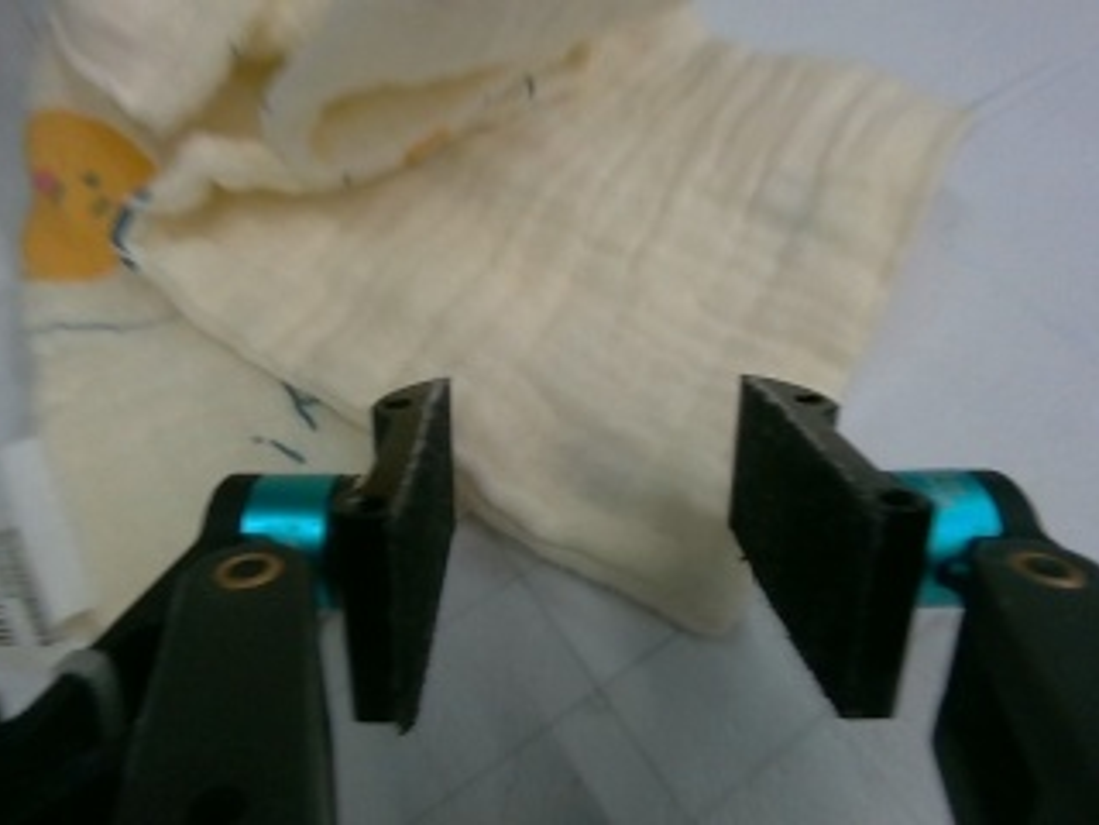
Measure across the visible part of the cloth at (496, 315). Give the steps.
Physical size ≈ 15.0 cm
Edges: (28, 302), (866, 326)
Size in pixels = √((866 − 28)² + (326 − 302)²) = 838 px
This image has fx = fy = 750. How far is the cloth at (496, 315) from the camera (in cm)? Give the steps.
Depth = focal length × physical size / size in pixels = 750 × 15.0 / 838 = 13.4 cm
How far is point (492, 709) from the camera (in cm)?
9.9
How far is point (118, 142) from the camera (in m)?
0.138
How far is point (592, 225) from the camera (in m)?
0.147
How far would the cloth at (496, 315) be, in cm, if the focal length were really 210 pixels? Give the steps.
Depth = focal length × physical size / size in pixels = 210 × 15.0 / 838 = 3.8 cm
